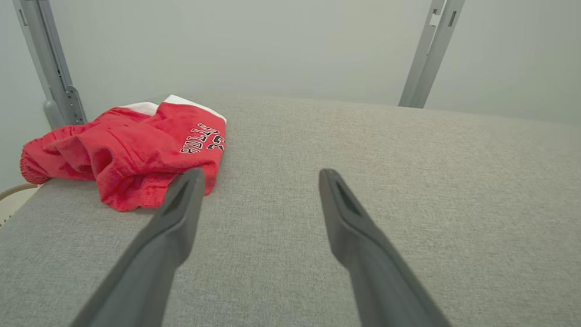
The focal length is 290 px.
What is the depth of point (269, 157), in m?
0.346
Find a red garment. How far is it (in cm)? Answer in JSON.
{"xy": [130, 149], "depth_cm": 27.0}
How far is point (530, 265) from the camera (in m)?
0.234
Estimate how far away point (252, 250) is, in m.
0.243
